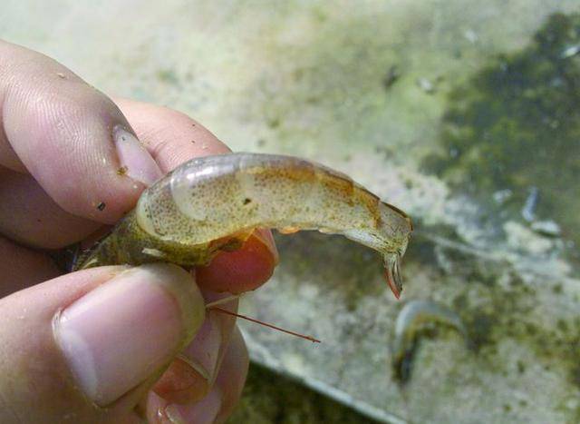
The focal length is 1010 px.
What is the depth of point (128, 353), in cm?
12.3
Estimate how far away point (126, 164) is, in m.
0.137
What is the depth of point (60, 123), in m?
0.138
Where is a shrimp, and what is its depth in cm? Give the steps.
Pixel: (246, 207)
Edge pixels: (77, 261), (403, 212)
Size in the image = √((403 - 77)² + (261 - 212)²) = 330 px
Physical size ≈ 4.0 cm
Depth = focal length × physical size / size in the image = 1010 × 4.0 / 330 = 12.2 cm
